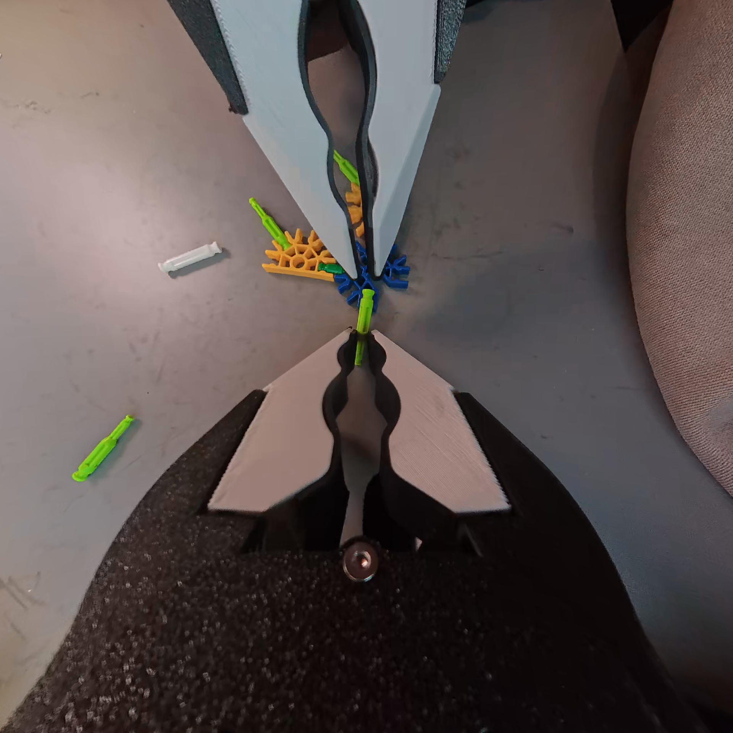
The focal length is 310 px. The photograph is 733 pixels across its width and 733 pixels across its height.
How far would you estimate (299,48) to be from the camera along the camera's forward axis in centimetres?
8.8

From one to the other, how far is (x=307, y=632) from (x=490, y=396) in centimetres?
12.6

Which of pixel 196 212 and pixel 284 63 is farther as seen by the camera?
pixel 196 212

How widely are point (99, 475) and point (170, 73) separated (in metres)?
0.237

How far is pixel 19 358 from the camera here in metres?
0.165

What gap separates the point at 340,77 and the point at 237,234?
0.113 metres

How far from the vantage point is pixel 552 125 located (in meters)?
0.168

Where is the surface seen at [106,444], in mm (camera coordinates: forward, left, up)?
(150, 127, -38)

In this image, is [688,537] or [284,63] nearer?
[284,63]

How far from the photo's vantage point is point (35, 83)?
193 mm

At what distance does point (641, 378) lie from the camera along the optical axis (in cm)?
14.4

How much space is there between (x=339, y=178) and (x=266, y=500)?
0.560 feet

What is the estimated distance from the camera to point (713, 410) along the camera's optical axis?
0.389ft

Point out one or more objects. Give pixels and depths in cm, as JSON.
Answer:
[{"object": "white rod", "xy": [192, 257], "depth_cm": 16.4}, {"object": "blue connector", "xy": [396, 273], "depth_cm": 15.8}, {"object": "loose green rod", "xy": [103, 448], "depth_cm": 15.0}]

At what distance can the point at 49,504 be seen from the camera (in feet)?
0.498

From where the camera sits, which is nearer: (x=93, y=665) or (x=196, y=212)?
(x=93, y=665)

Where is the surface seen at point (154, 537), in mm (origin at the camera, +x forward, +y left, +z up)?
(59, 41, -33)

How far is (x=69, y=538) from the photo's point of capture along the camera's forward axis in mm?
149
